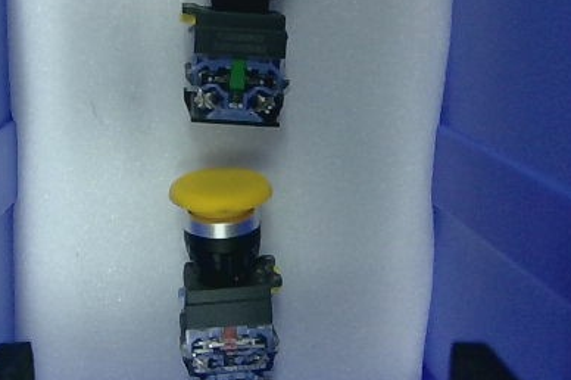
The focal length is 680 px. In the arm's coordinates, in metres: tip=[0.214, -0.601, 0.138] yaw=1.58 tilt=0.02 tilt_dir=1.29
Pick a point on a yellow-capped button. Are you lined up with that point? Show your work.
Yellow-capped button: pixel (221, 258)
Spot straight below the gripper: (227, 241)
Offset right in the image: about -0.002 m
Offset up in the image: about -0.007 m
Image right, in the arm's axes = (cos(yaw), sin(yaw)) = (cos(1.58), sin(1.58)) = (-0.009, 1.000)
Image up, in the arm's axes = (-sin(yaw), cos(yaw)) = (-1.000, -0.009)
Move = offset right * image right + offset up * image up = -0.002 * (-0.009, 1.000) + (-0.007) * (-1.000, -0.009) = (0.007, -0.002) m
New position = tip + move = (0.214, -0.601) + (0.007, -0.002) = (0.221, -0.603) m
Length of the move = sqrt(0.007^2 + (-0.002)^2) = 0.007 m
Lined up (within 0.02 m)? 0.007 < 0.02, so yes
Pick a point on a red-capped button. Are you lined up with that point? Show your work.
Red-capped button: pixel (239, 6)
Spot straight below the gripper: (227, 241)
Offset right in the image: about 0.006 m
Offset up in the image: about 0.084 m
Image right, in the arm's axes = (cos(yaw), sin(yaw)) = (cos(1.58), sin(1.58)) = (-0.009, 1.000)
Image up, in the arm's axes = (-sin(yaw), cos(yaw)) = (-1.000, -0.009)
Move = offset right * image right + offset up * image up = 0.006 * (-0.009, 1.000) + 0.084 * (-1.000, -0.009) = (-0.084, 0.005) m
New position = tip + move = (0.214, -0.601) + (-0.084, 0.005) = (0.130, -0.596) m
Length of the move = sqrt((-0.084)^2 + 0.005^2) = 0.084 m
Lined up (within 0.02 m)? 0.084 >= 0.02, so no
